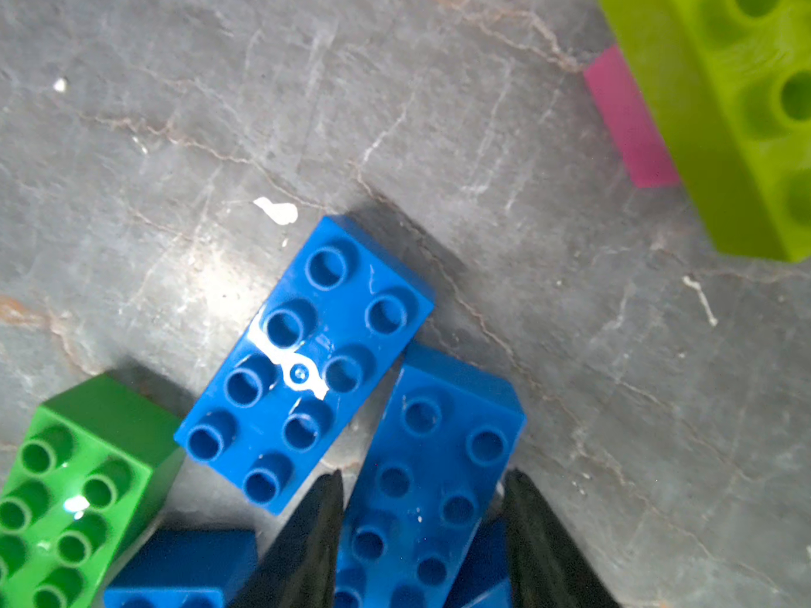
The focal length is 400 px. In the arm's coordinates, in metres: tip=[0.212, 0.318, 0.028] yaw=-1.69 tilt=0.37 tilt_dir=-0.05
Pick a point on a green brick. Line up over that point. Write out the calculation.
Green brick: at (55, 496)
Going straight down, the gripper lands at: (428, 493)
Offset right in the image ≈ -0.093 m
Offset up in the image ≈ -0.003 m
Image right, in the arm's axes = (cos(yaw), sin(yaw)) = (cos(-1.69), sin(-1.69)) = (-0.119, -0.993)
Image up, in the arm's axes = (-sin(yaw), cos(yaw)) = (0.993, -0.119)
Move = offset right × image right + offset up × image up = -0.093 × (-0.119, -0.993) + (-0.003) × (0.993, -0.119) = (0.008, 0.093) m
Target = tip + move = (0.212, 0.318) + (0.008, 0.093) = (0.220, 0.411) m
Distance to move = √(0.008² + 0.093²) = 0.093 m
Lined up already (within 0.02 m)? 0.093 ≥ 0.02, so no
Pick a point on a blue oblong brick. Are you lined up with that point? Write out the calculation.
Blue oblong brick: at (440, 404)
Going straight down, the gripper lands at: (428, 493)
Offset right in the image ≈ 0.002 m
Offset up in the image ≈ 0.022 m
Image right, in the arm's axes = (cos(yaw), sin(yaw)) = (cos(-1.69), sin(-1.69)) = (-0.119, -0.993)
Image up, in the arm's axes = (-sin(yaw), cos(yaw)) = (0.993, -0.119)
Move = offset right × image right + offset up × image up = 0.002 × (-0.119, -0.993) + 0.022 × (0.993, -0.119) = (0.022, -0.005) m
Target = tip + move = (0.212, 0.318) + (0.022, -0.005) = (0.234, 0.313) m
Distance to move = √(0.022² + (-0.005)²) = 0.023 m
Lined up (within 0.02 m)? 0.023 ≥ 0.02, so no
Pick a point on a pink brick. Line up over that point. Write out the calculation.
Pink brick: at (631, 119)
Going straight down, the gripper lands at: (428, 493)
Offset right in the image ≈ 0.046 m
Offset up in the image ≈ 0.083 m
Image right, in the arm's axes = (cos(yaw), sin(yaw)) = (cos(-1.69), sin(-1.69)) = (-0.119, -0.993)
Image up, in the arm's axes = (-sin(yaw), cos(yaw)) = (0.993, -0.119)
Move = offset right × image right + offset up × image up = 0.046 × (-0.119, -0.993) + 0.083 × (0.993, -0.119) = (0.077, -0.056) m
Target = tip + move = (0.212, 0.318) + (0.077, -0.056) = (0.289, 0.262) m
Distance to move = √(0.077² + (-0.056)²) = 0.095 m
Lined up already (within 0.02 m)? 0.095 ≥ 0.02, so no
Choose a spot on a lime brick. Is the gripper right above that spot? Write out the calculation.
Lime brick: at (786, 88)
Going straight down, the gripper lands at: (428, 493)
Offset right in the image ≈ 0.058 m
Offset up in the image ≈ 0.080 m
Image right, in the arm's axes = (cos(yaw), sin(yaw)) = (cos(-1.69), sin(-1.69)) = (-0.119, -0.993)
Image up, in the arm's axes = (-sin(yaw), cos(yaw)) = (0.993, -0.119)
Move = offset right × image right + offset up × image up = 0.058 × (-0.119, -0.993) + 0.080 × (0.993, -0.119) = (0.073, -0.067) m
Target = tip + move = (0.212, 0.318) + (0.073, -0.067) = (0.285, 0.251) m
Distance to move = √(0.073² + (-0.067)²) = 0.099 m
Lined up (within 0.02 m)? 0.099 ≥ 0.02, so no
